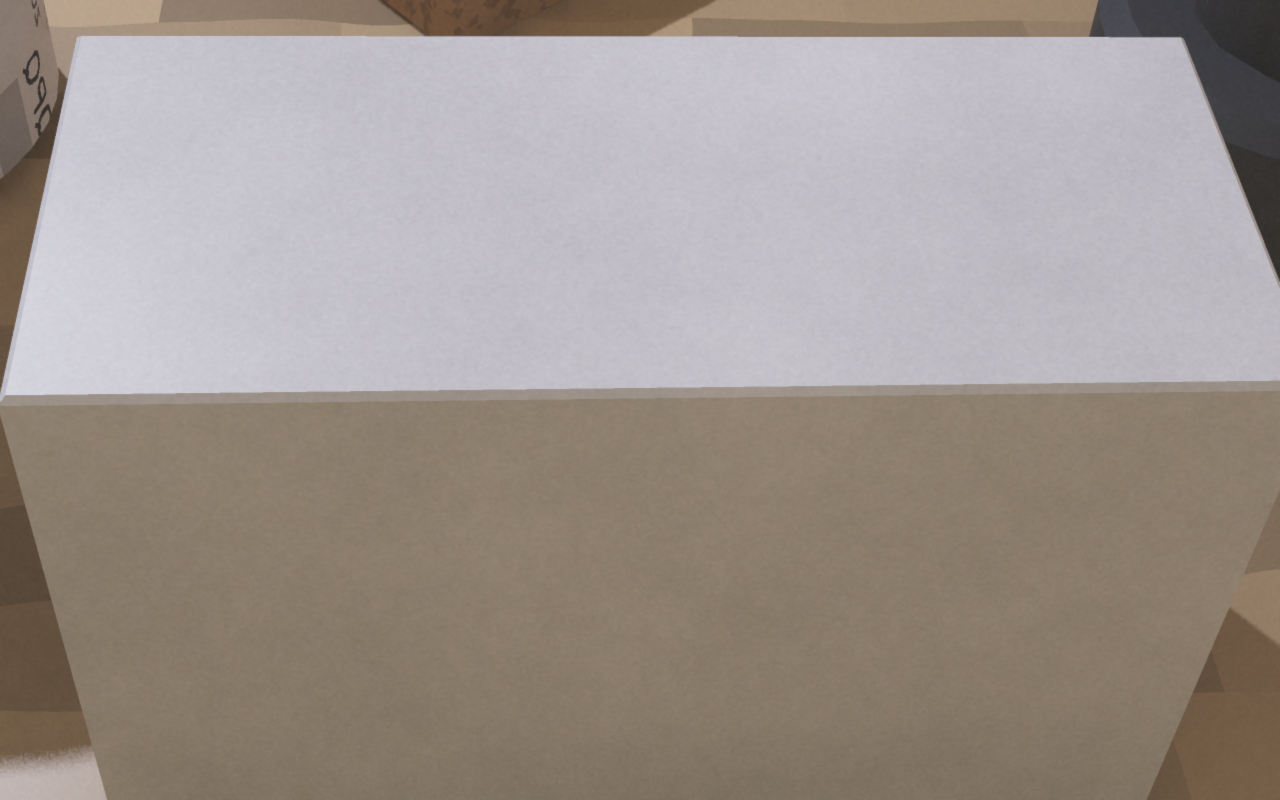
Of the spot at pixel [102, 2] and the spot at pixel [561, 628], the lower depth value goes to the spot at pixel [561, 628].
Of the spot at pixel [1134, 95] and the spot at pixel [1206, 88], the lower depth value goes to the spot at pixel [1134, 95].
Seen from the camera, the spot at pixel [199, 598] lies at a depth of 237 mm.
The spot at pixel [622, 460] appears at a camera distance of 224 mm.
From where the picture was taken, the spot at pixel [710, 184] is about 239 mm away.
